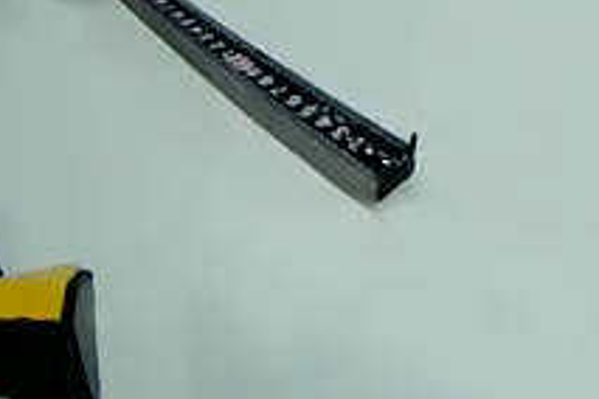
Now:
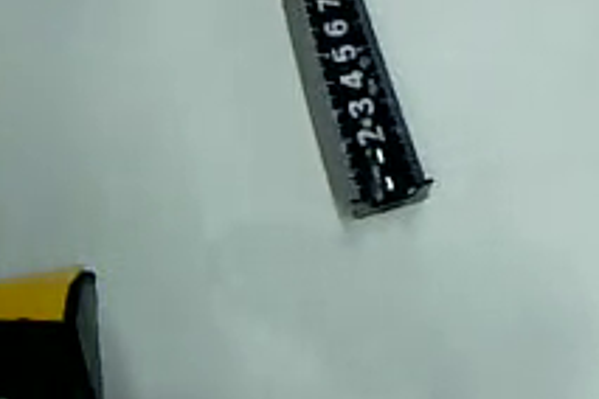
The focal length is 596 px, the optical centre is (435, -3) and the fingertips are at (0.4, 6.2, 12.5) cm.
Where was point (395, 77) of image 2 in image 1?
[356, 107]
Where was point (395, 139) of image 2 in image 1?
[374, 135]
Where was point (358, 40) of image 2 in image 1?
[313, 100]
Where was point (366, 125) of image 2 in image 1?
[350, 139]
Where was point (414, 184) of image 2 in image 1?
[403, 153]
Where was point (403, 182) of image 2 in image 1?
[397, 155]
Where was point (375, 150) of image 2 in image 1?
[367, 147]
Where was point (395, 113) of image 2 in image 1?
[367, 124]
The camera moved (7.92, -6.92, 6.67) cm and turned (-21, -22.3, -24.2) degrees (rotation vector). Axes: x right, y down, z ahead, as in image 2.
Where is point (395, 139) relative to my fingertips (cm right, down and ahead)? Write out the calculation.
Same point in image 1: (374, 135)
Lens distortion: small
Without the rotation = (374, 135) rotated by (21, 22.3, 24.2) degrees = (600, -69)
Shift in y = -69 − 139 = -208 px
Pixels from centre = -69 − (-3) = -66 px
Depth = (focal length × move down − pixels from centre × move ahead) / shift = (596 × (-6.92) − (-66) × 6.67) / (-208) = (-4124.32 − (-440.22)) / (-208) = -3684.1 / (-208) = 17.7 cm
Right of the camera = (x − centre x) × depth / focal length = (395 − 435) × 17.7 / 596 = -1.2 cm
Down from the camera = (y − centre y) × depth / focal length = (139 − (-3)) × 17.7 / 596 = 4.2 cm
From the fingertips = (right, down, depth) − fingertips = (-1.2, 4.2, 17.7) − (0.4, 6.2, 12.5) = (-1.6, -2.0, 5.2) cm
Would the fingertips close on that exact spot? no
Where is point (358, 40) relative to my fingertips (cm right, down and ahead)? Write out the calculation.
Same point in image 1: (313, 100)
Lens distortion: small
Without the rotation = (313, 100) rotated by (21, 22.3, 24.2) degrees = (559, -127)
Shift in x = 559 − 358 = 201 px
Pixels from centre = 559 − 435 = 124 px
Depth = (focal length × move right − pixels from centre × move ahead) / shift = (596 × 7.92 − 124 × 6.67) / 201 = (4720.32 − 827.08) / 201 = 3893.24 / 201 = 19.4 cm
Right of the camera = (x − centre x) × depth / focal length = (358 − 435) × 19.4 / 596 = -2.5 cm
Down from the camera = (y − centre y) × depth / focal length = (40 − (-3)) × 19.4 / 596 = 1.4 cm
From the fingertips = (right, down, depth) − fingertips = (-2.5, 1.4, 19.4) − (0.4, 6.2, 12.5) = (-2.9, -4.8, 6.9) cm
Would the fingertips close on that exact spot? no
